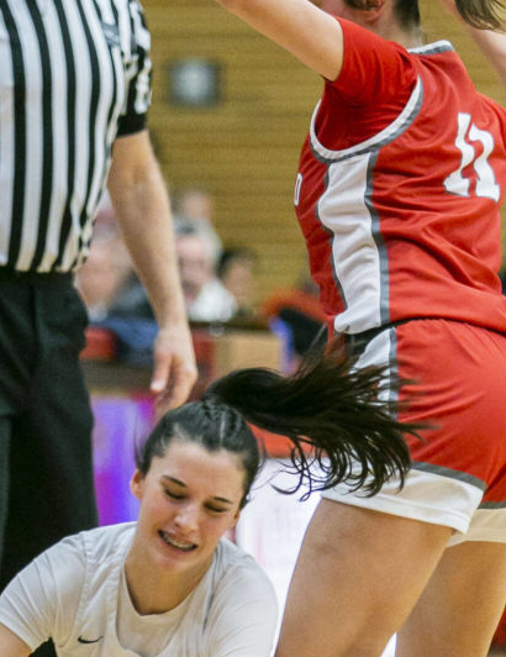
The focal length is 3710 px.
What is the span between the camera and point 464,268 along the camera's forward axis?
6253 millimetres

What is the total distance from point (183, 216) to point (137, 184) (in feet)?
48.5

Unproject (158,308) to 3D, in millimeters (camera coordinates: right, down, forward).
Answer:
(-219, -47, 8604)

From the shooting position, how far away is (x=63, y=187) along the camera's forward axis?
26.8 ft

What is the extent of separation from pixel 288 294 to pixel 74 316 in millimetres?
10093

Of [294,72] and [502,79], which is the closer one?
[502,79]

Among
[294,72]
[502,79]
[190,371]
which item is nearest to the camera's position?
[502,79]

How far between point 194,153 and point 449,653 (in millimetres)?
20985

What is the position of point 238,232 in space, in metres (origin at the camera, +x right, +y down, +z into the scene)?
(-0.10, -0.70, 27.11)

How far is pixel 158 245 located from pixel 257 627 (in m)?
2.58

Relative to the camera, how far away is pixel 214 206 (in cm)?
2719

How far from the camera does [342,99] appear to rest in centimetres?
616

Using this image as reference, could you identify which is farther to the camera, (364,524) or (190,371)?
(190,371)

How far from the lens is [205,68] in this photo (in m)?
27.2

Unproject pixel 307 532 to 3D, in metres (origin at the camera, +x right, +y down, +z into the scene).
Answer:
(0.09, 0.34, 6.15)

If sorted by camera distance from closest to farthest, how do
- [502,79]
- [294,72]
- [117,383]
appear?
[502,79] → [117,383] → [294,72]

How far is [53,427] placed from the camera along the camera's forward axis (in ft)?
26.9

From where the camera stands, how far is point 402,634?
6.62 m

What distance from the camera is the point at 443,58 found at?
641 centimetres

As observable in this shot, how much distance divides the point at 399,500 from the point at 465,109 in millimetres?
775

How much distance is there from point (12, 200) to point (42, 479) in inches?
25.2

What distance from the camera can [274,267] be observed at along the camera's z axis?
26.9 meters

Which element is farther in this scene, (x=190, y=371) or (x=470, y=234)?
(x=190, y=371)
